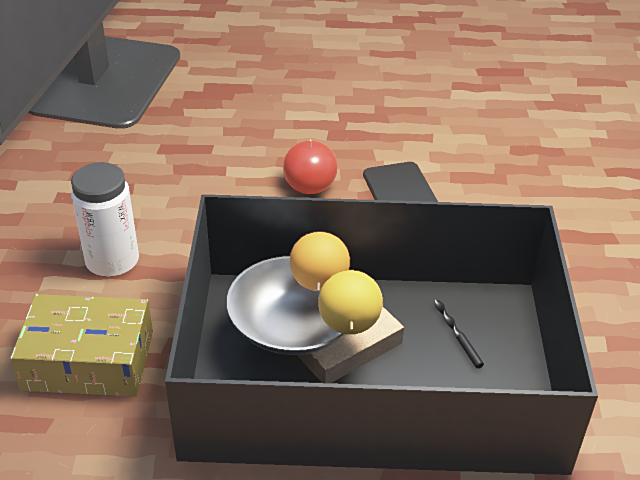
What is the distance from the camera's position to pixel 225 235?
41.51 inches

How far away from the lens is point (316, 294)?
1.026m

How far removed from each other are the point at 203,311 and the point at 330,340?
17.3cm

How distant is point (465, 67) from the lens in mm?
1448

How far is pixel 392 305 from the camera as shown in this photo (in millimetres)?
1064

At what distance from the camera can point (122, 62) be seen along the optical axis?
4.669ft

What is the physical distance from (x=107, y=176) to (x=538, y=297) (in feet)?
1.626

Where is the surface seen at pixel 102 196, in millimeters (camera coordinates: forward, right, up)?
(1012, -234, 47)

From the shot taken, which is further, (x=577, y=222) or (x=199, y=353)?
(x=577, y=222)

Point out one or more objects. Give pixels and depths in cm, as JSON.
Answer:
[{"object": "jar", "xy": [104, 218], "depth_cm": 102.9}]

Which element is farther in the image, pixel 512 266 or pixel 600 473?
pixel 512 266

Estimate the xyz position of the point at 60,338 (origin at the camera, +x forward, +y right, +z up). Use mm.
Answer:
(953, -263, -100)

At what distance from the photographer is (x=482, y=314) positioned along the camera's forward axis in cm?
105.6

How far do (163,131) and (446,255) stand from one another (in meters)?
0.468

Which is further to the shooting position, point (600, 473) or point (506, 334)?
point (506, 334)

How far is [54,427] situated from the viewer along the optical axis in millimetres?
935

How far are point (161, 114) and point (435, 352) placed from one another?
0.566 metres

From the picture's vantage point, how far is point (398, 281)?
3.585 ft
